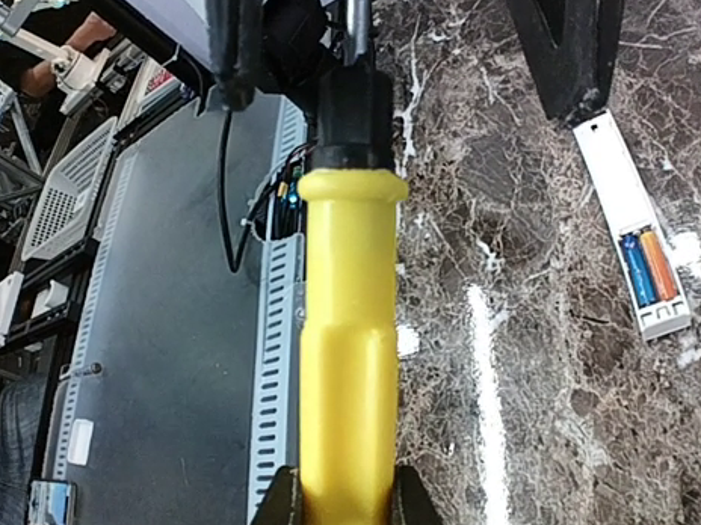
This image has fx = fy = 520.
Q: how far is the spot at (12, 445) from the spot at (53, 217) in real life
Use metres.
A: Roughly 0.566 m.
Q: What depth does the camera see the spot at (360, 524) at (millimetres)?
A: Depth: 74 mm.
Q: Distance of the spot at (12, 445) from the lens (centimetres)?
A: About 73.6 cm from the camera.
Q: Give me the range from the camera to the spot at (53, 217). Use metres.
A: Somewhere near 1.089 m.
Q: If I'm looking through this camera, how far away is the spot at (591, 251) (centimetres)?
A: Approximately 30.2 cm.
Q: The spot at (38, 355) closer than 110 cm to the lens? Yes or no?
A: yes
